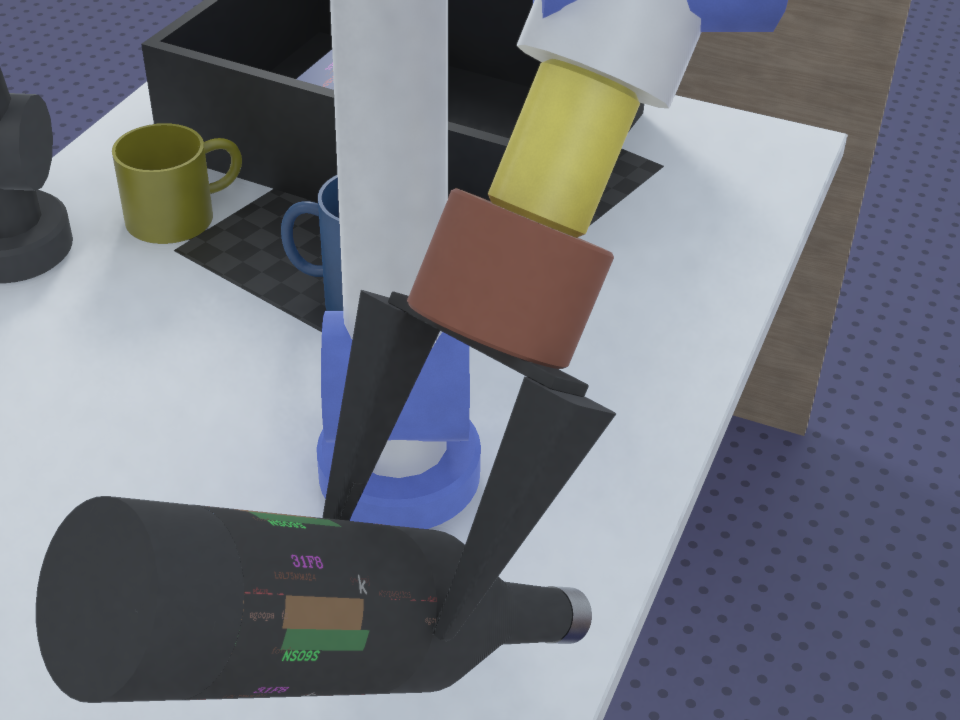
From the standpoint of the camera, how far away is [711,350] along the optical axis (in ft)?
3.781

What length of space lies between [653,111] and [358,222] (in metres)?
0.647

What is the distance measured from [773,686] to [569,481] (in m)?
0.802

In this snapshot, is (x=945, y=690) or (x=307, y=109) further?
(x=945, y=690)

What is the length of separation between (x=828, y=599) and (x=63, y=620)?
1451mm

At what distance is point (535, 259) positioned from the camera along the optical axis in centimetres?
56.5

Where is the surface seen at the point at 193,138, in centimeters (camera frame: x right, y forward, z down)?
(-26.2, 125.3, -20.2)

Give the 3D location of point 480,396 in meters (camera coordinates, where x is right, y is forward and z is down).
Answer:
(0.000, 1.104, 0.029)

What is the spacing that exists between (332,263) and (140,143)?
0.858ft

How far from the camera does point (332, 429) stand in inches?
36.97

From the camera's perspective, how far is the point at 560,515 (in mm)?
1008

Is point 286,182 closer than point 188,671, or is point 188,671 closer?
point 188,671

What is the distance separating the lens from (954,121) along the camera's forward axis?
274.2 cm

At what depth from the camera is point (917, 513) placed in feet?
6.347

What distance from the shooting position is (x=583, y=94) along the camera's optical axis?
57.1 cm

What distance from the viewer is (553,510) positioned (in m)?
1.011

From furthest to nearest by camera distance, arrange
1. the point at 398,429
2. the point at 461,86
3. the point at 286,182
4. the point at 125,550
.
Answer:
the point at 461,86
the point at 286,182
the point at 398,429
the point at 125,550
